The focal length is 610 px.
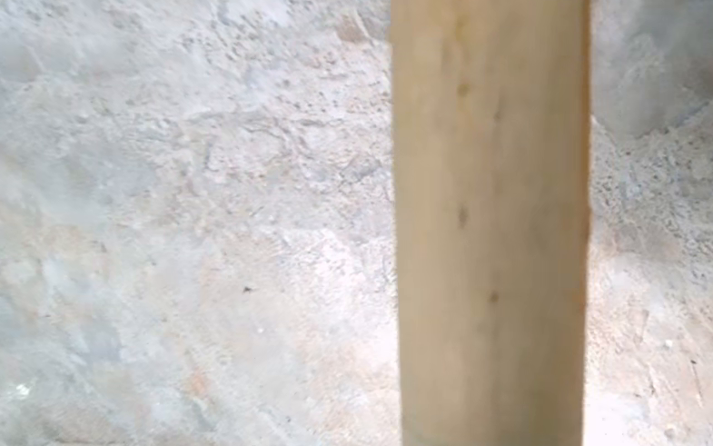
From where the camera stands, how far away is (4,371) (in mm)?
241

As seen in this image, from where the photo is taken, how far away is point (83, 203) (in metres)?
0.21

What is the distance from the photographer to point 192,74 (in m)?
0.18

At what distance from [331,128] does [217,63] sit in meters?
0.04

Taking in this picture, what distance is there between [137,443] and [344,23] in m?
0.15

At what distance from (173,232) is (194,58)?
0.160 feet

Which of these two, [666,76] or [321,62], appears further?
[321,62]

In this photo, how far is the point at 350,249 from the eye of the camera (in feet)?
0.57

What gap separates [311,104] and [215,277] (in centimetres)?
5.9

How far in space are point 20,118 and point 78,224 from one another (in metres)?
0.03

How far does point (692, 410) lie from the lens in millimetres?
140

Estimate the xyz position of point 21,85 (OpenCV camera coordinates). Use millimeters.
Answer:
(-97, -39, 210)

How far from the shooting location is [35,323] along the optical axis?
230 millimetres

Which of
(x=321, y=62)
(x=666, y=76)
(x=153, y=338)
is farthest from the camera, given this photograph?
(x=153, y=338)

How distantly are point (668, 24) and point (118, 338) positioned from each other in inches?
7.28

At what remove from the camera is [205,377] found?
0.20 metres

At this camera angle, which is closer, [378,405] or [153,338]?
[378,405]

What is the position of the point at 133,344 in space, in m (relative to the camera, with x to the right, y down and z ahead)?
(-0.067, 0.036, 0.214)

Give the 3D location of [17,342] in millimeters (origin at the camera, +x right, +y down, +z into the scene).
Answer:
(-110, 38, 236)

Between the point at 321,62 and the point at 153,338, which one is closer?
the point at 321,62

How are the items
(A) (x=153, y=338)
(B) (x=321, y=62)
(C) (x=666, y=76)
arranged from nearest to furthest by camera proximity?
(C) (x=666, y=76)
(B) (x=321, y=62)
(A) (x=153, y=338)

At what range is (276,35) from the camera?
169mm

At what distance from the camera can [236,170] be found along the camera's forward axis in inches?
7.21
